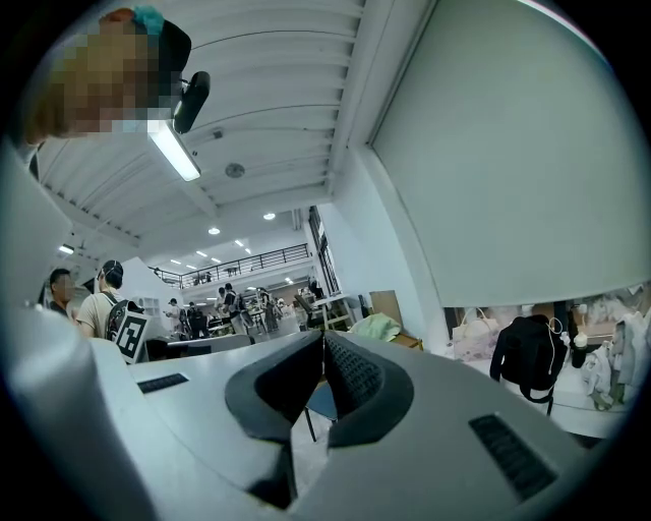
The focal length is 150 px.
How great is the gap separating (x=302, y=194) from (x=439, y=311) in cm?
241.5

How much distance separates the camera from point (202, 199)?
1742 millimetres

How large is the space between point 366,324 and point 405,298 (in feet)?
1.402

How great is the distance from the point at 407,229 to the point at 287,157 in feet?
5.494

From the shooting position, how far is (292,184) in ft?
7.544

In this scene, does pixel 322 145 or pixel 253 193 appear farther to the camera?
pixel 253 193

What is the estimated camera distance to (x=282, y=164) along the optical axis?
1.835 meters

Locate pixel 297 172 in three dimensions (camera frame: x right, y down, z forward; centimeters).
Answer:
(-36.7, -126.4, 206.9)

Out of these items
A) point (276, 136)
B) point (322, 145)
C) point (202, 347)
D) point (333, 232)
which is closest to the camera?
point (202, 347)

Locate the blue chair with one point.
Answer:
[318, 400]

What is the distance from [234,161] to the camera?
1.519 meters

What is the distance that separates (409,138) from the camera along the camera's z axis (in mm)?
958

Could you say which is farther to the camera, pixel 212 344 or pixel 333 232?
pixel 333 232

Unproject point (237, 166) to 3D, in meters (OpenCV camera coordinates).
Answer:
(-0.818, -0.888, 1.239)

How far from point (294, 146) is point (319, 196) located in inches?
37.69

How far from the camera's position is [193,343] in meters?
0.122

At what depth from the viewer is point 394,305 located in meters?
1.496

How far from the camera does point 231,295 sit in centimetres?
331.5
